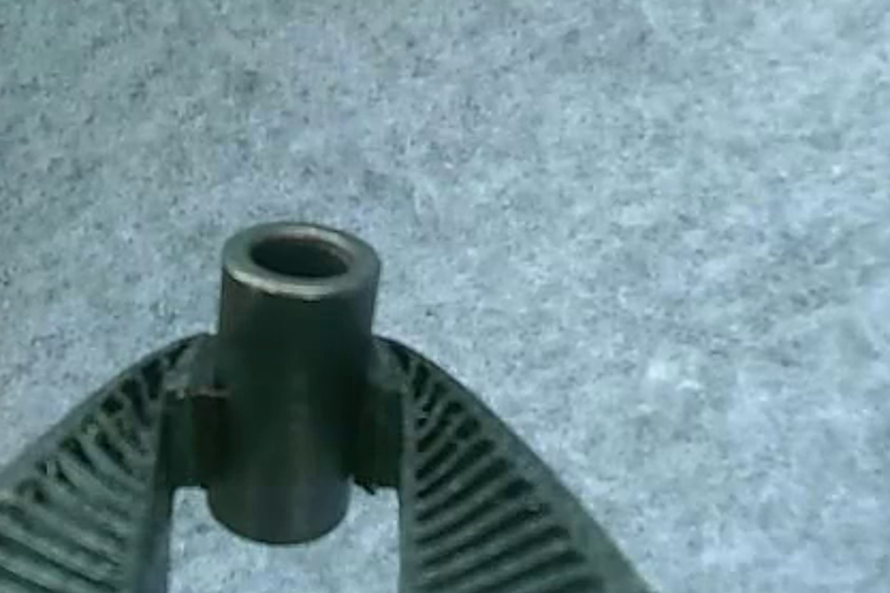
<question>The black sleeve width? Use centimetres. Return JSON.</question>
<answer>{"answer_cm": 2.4}</answer>
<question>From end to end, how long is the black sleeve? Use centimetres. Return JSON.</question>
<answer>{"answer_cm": 3.9}</answer>
